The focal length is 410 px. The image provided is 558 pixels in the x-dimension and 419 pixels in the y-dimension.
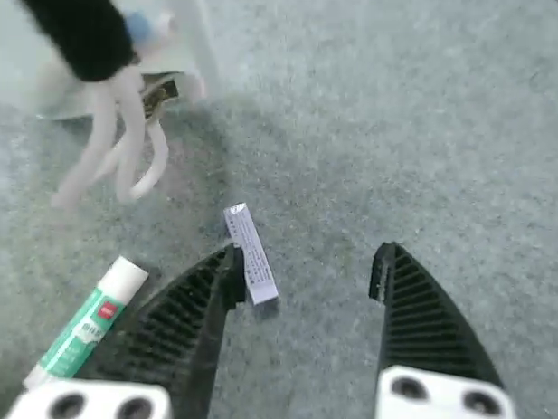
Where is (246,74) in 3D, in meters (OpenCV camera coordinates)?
(-0.023, -0.096, 0.291)

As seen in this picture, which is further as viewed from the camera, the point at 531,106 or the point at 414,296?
the point at 531,106

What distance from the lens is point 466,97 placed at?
293 millimetres

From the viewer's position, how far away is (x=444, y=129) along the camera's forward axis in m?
0.284

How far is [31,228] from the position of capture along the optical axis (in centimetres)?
24.7

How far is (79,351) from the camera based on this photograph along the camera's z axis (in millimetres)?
222

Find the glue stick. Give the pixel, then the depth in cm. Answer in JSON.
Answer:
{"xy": [84, 326], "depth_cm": 22.4}

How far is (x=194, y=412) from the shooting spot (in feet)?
0.284

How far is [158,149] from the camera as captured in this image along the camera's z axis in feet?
0.852

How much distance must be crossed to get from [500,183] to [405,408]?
24.2cm

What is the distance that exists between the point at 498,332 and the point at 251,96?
215 millimetres

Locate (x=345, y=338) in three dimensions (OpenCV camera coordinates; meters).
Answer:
(0.038, 0.073, 0.236)

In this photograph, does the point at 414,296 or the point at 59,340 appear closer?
the point at 414,296

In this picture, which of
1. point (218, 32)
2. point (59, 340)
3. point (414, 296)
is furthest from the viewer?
point (218, 32)

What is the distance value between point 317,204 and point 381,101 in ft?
0.301

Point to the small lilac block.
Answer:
[250,256]

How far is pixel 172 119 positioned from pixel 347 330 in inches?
6.94

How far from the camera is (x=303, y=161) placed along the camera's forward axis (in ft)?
0.887

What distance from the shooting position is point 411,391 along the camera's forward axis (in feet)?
0.256
